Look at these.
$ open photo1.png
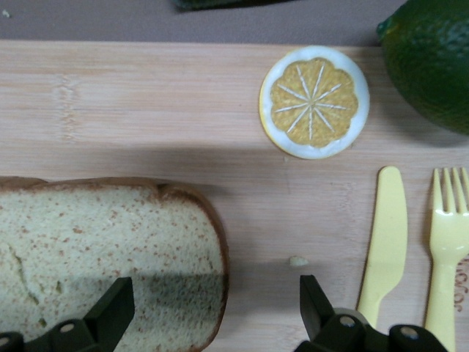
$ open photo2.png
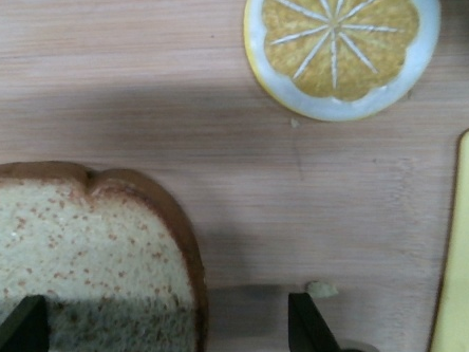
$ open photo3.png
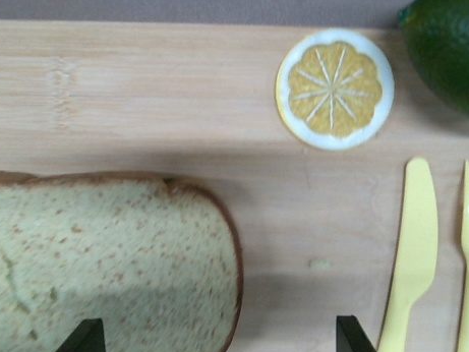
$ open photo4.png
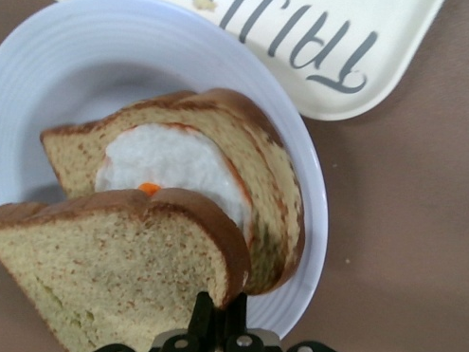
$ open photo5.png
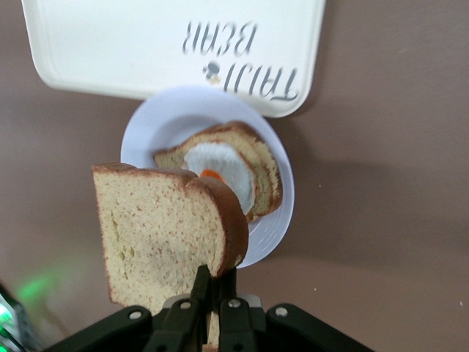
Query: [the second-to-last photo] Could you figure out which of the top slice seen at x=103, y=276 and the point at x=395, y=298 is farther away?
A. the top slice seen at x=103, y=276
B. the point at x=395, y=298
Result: B. the point at x=395, y=298
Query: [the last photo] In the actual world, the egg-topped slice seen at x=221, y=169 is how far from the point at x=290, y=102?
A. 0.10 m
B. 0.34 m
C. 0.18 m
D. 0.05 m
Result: A. 0.10 m
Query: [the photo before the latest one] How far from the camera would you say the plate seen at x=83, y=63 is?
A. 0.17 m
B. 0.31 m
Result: A. 0.17 m
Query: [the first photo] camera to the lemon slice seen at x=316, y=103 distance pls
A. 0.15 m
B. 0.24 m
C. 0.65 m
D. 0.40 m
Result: A. 0.15 m
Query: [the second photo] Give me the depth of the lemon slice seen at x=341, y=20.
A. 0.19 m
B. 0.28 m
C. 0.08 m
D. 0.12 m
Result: D. 0.12 m
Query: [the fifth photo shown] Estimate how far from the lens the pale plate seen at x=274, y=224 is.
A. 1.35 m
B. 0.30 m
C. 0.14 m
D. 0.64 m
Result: B. 0.30 m
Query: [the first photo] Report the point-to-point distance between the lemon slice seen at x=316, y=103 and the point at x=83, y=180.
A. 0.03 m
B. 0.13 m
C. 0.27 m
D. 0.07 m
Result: B. 0.13 m
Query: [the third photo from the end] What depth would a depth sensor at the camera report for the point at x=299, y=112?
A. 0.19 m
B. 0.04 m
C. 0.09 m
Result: A. 0.19 m
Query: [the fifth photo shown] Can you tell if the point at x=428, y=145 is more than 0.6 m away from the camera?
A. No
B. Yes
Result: A. No
